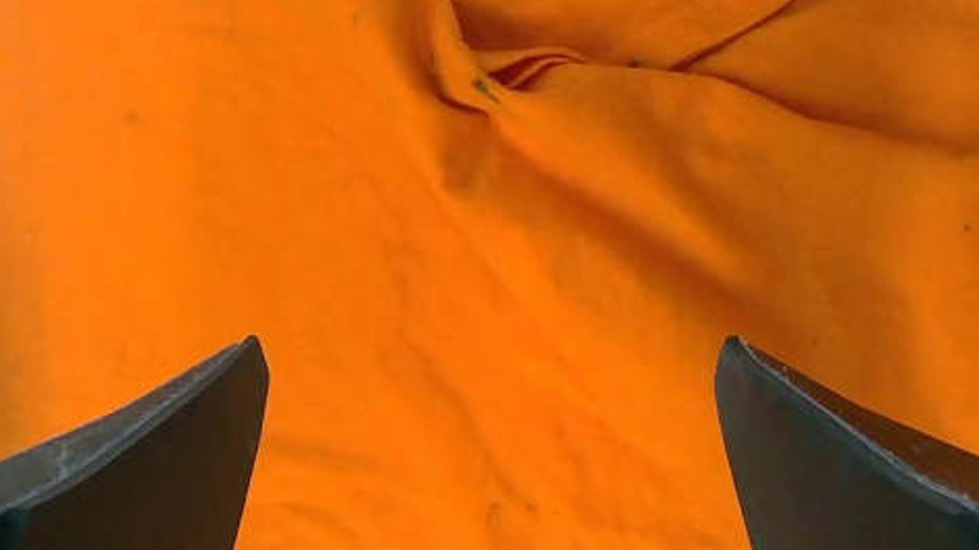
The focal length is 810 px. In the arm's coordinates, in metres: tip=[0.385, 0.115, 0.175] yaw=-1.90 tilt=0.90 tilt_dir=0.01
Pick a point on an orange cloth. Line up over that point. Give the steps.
Orange cloth: at (802, 85)
Going straight down, the gripper lands at: (643, 303)
Offset right in the picture ~ 0.050 m
Offset up in the picture ~ 0.071 m
Picture right, in the arm's axes = (cos(yaw), sin(yaw)) = (cos(-1.90), sin(-1.90)) = (-0.323, -0.946)
Picture up, in the arm's axes = (-sin(yaw), cos(yaw)) = (0.946, -0.323)
Move = offset right * picture right + offset up * picture up = 0.050 * (-0.323, -0.946) + 0.071 * (0.946, -0.323) = (0.051, -0.070) m
Goal = tip + move = (0.385, 0.115) + (0.051, -0.070) = (0.436, 0.045) m
Distance to move = sqrt(0.051**2 + (-0.070)**2) = 0.087 m
Lined up before moving (within 0.02 m)? 0.087 >= 0.02, so no
